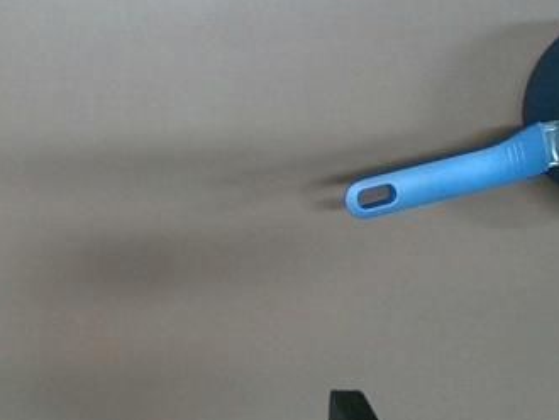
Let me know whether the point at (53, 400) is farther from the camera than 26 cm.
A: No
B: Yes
B
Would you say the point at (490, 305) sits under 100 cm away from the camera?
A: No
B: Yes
B
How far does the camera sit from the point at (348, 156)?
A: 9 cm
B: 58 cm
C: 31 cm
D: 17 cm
B
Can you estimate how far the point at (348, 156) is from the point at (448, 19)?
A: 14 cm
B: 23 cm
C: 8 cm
A
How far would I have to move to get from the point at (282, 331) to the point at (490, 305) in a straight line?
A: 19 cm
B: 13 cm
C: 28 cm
A
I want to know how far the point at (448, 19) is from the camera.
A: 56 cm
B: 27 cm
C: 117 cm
A
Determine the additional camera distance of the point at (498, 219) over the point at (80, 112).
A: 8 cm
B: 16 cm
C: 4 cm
A
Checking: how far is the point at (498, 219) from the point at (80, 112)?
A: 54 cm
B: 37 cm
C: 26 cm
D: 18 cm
B
